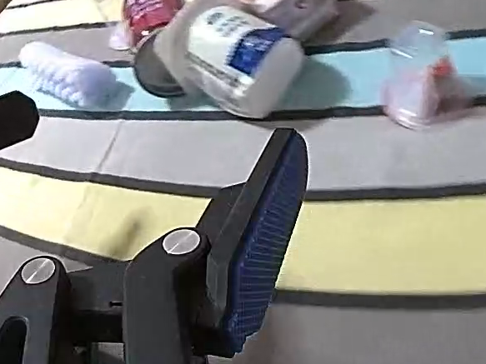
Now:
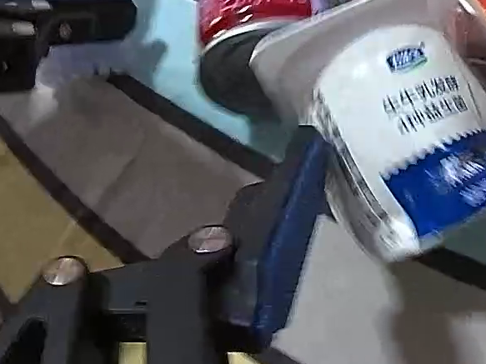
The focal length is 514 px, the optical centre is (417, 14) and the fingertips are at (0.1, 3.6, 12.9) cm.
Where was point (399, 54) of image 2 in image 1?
[212, 17]
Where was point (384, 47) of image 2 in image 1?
[205, 16]
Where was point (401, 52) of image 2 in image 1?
[212, 16]
